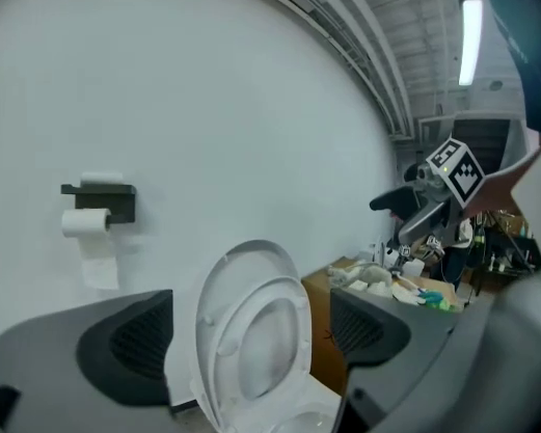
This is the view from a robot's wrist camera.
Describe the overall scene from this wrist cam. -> A white toilet with its lid and seat up stands against a plain white wall, with a toilet paper roll on a dark holder to the left and another roll on top of it. On the right there's a cardboard box with a pile of mixed items, another gripper-like device with black and white fiducial markers, and a cluttered workshop area behind. The camera's own dark gripper fingers show at the lower left and right.
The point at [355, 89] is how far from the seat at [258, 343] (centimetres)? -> 219.4 centimetres
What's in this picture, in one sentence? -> A wide-angle gripper view of a white toilet with its lid raised by a white wall, with a toilet paper holder on the left and a cluttered workspace on the right.
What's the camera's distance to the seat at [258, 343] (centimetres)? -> 37.5 centimetres
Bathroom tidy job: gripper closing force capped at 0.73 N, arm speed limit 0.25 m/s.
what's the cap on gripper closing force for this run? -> The gripper closing force is capped at 0.73 N.
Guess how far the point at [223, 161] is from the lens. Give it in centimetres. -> 48.7 centimetres
